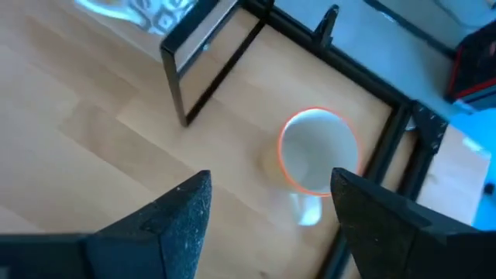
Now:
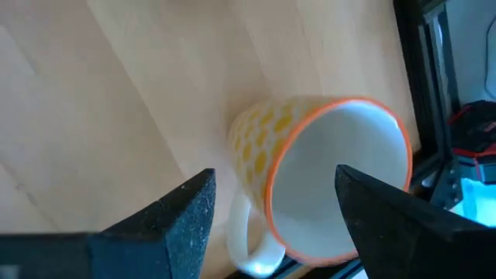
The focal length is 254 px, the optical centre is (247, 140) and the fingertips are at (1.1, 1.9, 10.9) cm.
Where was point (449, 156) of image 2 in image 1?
[411, 103]
